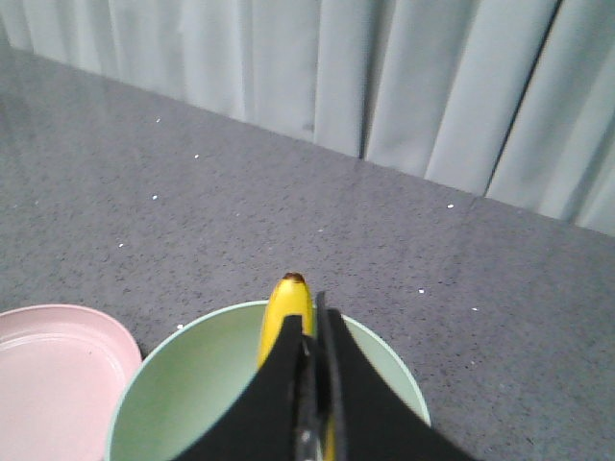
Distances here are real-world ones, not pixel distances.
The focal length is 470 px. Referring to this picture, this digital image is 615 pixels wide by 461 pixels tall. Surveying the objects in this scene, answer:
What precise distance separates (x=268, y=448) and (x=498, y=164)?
67.0 cm

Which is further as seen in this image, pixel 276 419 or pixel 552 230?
pixel 552 230

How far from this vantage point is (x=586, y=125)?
0.594m

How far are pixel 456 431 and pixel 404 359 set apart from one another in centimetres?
7.8

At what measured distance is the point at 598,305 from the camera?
534mm

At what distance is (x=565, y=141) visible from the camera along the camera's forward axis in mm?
616

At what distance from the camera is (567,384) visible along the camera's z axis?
44.9cm

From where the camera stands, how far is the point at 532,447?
15.66 inches

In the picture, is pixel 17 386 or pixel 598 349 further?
pixel 598 349

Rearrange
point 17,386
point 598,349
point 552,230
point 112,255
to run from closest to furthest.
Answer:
1. point 17,386
2. point 598,349
3. point 112,255
4. point 552,230

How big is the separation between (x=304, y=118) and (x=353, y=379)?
715 millimetres

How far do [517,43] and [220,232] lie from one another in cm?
42.7

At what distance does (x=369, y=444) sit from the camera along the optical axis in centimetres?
6.4

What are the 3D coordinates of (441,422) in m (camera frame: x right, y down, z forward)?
(0.118, 0.174, 0.410)

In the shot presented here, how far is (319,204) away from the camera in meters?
0.660

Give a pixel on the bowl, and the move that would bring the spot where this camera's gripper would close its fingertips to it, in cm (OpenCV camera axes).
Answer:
[193, 404], offset (-8.8, 11.0, 24.9)

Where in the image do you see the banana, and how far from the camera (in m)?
(286,307), 0.330 m

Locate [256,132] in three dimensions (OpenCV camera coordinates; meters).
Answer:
(-0.083, -0.150, 0.813)

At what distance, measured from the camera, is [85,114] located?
0.824 m
